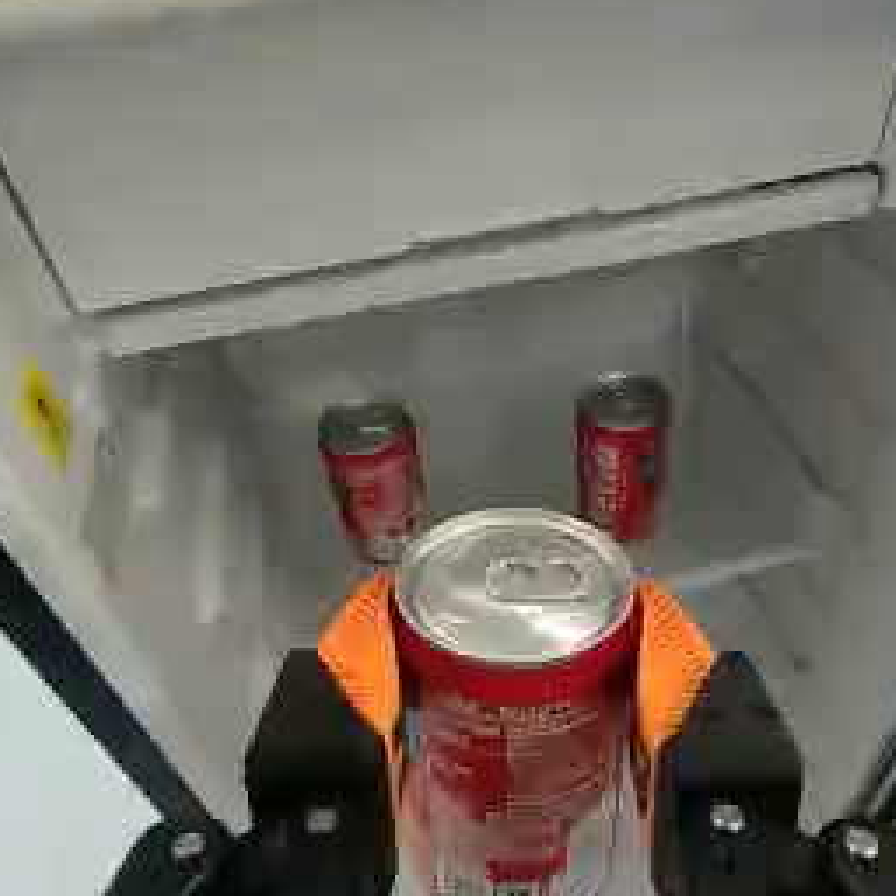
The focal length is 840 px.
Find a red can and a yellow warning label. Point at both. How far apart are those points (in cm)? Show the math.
Red can: pixel (621, 421), depth ≈ 48.6 cm
Yellow warning label: pixel (47, 418), depth ≈ 29.1 cm
Difference in the image plane ≈ 22.4 cm
Depth difference = 48.6 - 29.1 = 19.5 cm
Total distance = √(difference in the image plane² + depth difference²) = √(22.4² + 19.5²) = 29.7 cm
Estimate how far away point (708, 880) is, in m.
0.12
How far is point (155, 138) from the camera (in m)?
0.28
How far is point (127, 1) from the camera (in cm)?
18.0
